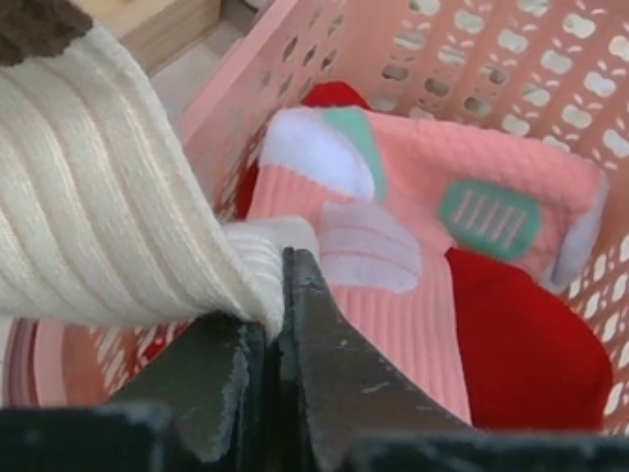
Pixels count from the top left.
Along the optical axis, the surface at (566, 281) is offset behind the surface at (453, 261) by 6.1 cm.
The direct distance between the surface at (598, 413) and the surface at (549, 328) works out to 3.7 cm.
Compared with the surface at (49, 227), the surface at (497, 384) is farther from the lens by 24.5 cm.
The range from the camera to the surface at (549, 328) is 34.4 cm.
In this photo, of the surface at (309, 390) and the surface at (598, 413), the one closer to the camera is the surface at (309, 390).
